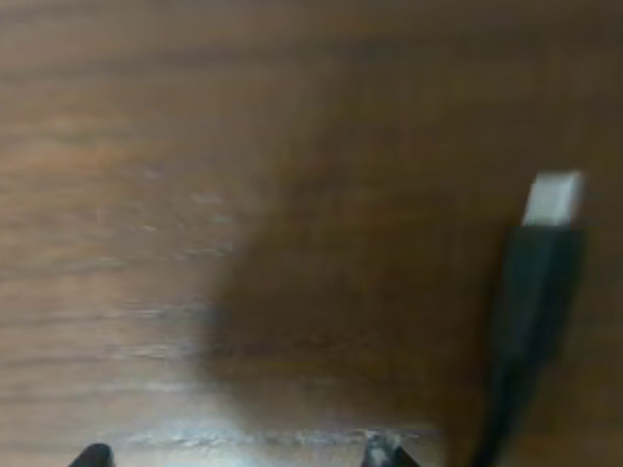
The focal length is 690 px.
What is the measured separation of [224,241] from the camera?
0.122m

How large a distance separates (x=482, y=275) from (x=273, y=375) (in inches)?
1.55

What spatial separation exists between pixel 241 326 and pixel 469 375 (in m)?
0.040

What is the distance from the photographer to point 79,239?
126 millimetres

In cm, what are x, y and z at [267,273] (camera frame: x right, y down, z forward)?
(-0.8, 0.7, 12.2)

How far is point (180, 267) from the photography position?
0.405ft

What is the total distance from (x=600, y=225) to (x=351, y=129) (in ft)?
0.139

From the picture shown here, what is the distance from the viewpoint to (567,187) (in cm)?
11.6

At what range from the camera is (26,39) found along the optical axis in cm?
12.7

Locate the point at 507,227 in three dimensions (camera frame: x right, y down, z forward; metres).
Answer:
(0.032, -0.001, 0.117)

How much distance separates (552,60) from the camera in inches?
4.56

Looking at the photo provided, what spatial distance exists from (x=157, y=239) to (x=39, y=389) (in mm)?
38

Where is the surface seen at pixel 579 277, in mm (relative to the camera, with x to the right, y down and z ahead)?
(42, 7, 116)

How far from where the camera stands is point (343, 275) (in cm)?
12.0

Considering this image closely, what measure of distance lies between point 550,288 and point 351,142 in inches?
1.58

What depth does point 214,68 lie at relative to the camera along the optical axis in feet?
0.402

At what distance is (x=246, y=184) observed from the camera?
12.2 cm

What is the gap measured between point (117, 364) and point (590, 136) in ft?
0.296
